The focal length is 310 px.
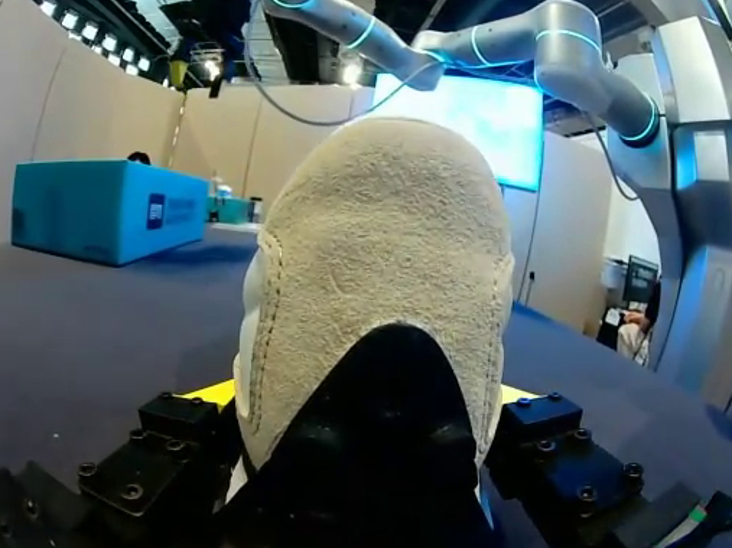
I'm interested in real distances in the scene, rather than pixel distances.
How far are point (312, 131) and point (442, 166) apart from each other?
241.3 centimetres

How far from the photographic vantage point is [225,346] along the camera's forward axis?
19.9 cm

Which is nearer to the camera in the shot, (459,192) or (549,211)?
(459,192)

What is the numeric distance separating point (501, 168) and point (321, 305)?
1.728 metres

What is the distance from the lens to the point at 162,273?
329 millimetres

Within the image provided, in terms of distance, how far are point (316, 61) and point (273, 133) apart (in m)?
2.907

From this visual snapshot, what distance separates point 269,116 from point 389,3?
9.692ft

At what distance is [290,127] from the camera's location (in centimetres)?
219.2

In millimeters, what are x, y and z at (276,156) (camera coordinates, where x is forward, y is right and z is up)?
(2241, -716, 937)

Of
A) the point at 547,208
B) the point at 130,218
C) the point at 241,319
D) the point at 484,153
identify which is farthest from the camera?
the point at 547,208

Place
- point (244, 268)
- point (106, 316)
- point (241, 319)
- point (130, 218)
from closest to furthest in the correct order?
point (106, 316), point (241, 319), point (130, 218), point (244, 268)

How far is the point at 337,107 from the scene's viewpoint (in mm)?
2132

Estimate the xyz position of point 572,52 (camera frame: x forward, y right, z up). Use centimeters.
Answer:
(29.1, 31.9, 33.5)

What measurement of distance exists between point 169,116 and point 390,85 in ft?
6.664

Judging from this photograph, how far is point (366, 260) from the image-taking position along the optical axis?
0.076 metres

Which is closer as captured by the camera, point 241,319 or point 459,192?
point 459,192

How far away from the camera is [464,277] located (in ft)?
0.255

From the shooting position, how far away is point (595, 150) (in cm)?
198.9

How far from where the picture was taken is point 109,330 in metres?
0.163

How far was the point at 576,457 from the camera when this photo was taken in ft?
0.177

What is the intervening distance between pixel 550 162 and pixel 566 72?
7.289 feet

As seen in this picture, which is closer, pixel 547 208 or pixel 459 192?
pixel 459 192

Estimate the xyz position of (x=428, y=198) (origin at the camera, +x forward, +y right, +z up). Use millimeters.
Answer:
(79, 17, 20)
